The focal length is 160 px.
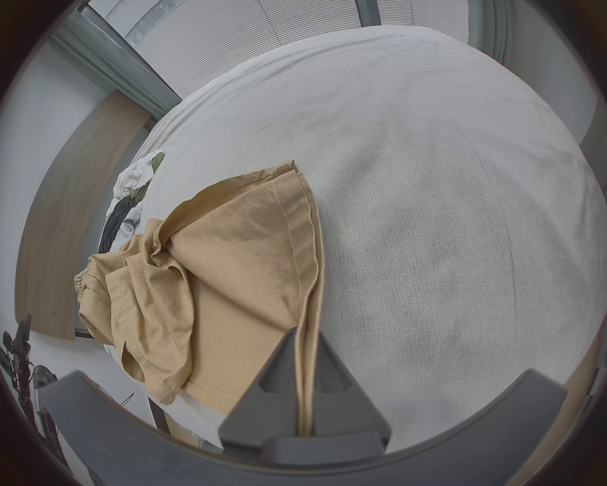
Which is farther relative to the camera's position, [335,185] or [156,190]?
[156,190]

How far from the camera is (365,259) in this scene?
118 mm

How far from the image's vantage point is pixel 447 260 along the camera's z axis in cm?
9.6

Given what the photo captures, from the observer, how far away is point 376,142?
0.143 metres

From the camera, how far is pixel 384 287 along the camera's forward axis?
0.108 metres

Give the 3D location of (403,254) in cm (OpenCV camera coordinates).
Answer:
(7.4, 0.8, 10.9)

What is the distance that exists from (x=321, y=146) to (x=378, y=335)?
188 millimetres

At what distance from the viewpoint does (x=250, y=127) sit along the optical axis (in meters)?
0.235

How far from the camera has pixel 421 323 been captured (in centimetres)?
9.3

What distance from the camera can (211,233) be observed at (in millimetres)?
136

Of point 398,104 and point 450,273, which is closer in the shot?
point 450,273

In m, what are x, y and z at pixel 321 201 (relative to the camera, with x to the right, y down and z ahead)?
(0.017, -0.038, 0.145)

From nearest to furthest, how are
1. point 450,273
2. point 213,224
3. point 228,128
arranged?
point 450,273
point 213,224
point 228,128

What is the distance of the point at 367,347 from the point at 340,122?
0.232 metres

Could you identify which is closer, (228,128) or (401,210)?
(401,210)

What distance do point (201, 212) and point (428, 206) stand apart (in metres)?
0.215

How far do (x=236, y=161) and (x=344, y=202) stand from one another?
174 mm

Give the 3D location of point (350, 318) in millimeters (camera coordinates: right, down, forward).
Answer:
(34, 54, 110)

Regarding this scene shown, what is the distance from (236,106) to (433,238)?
0.438 metres

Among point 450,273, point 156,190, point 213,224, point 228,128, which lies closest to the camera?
point 450,273

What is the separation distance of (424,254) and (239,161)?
9.62 inches

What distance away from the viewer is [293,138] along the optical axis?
18.9 cm

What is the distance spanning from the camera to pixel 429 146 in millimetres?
123
